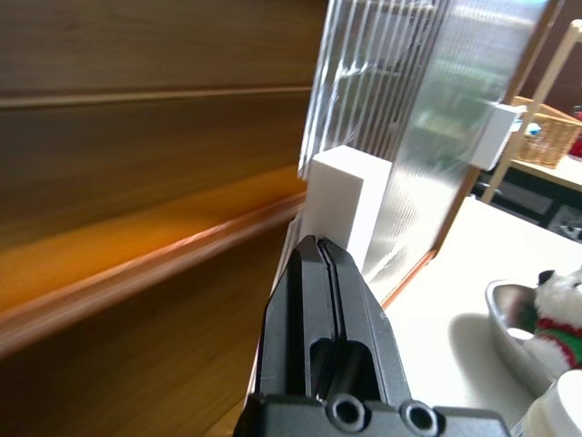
Q1. Camera distance of pixel (352, 244)?
A1. 0.108 m

Q2. Camera distance of pixel (535, 358)?
A2. 0.303 m

Q3. Camera distance of pixel (90, 76)?
A3. 0.164 m

Q4. Camera distance of pixel (456, 373)?
A4. 0.324 m

Q5. Camera distance of pixel (281, 302)?
A5. 0.077 m

Q6. Camera distance of pixel (360, 206)?
A6. 0.101 m

Q7. How far away from the viewer does pixel (27, 103) sit?
A7. 0.151 m

Q8. What's the 3D distance pixel (456, 373) to pixel (352, 244)?
A8. 0.286 m

